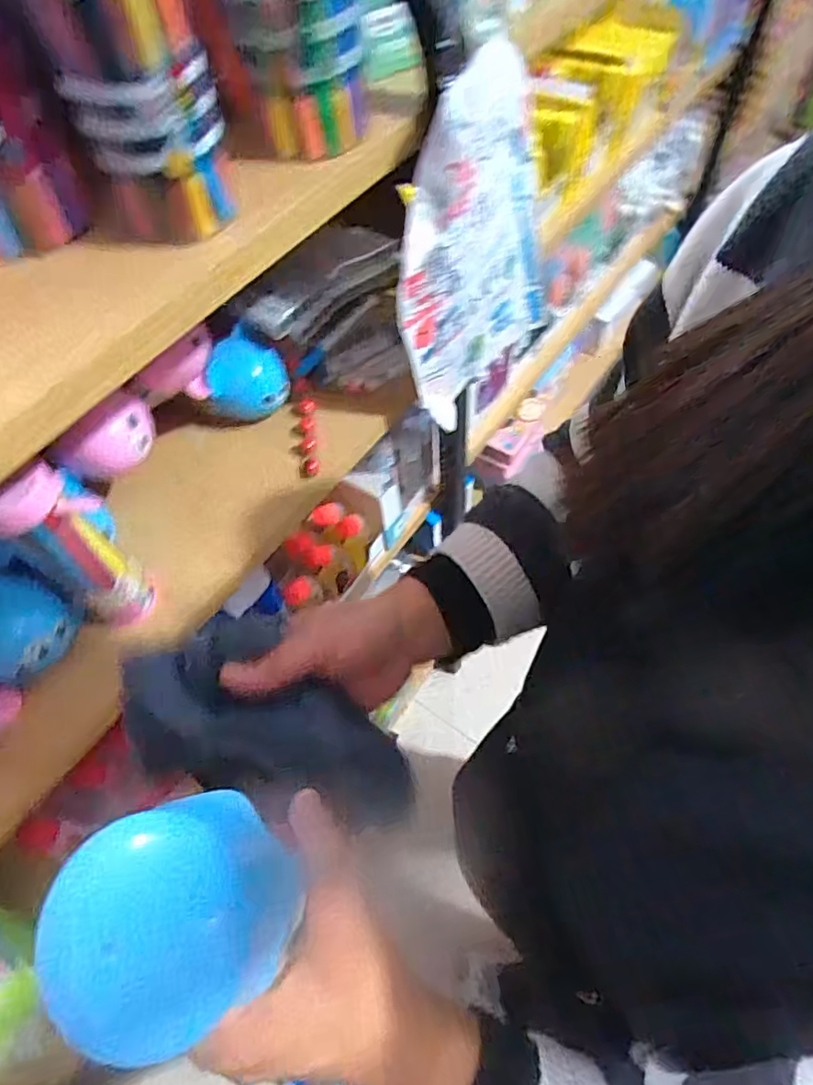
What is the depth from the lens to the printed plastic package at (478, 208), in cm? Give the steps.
Edges: (500, 35), (443, 428)
Real size across the view ~ 37.0 cm
Size in pixels = sqrt((500 - 443)**2 + (428 - 35)**2) = 397 px
Focal length ~ 600 px
Distance from the camera = focal length * real size / size in pixels = 600 * 37.0 / 397 = 55.9 cm
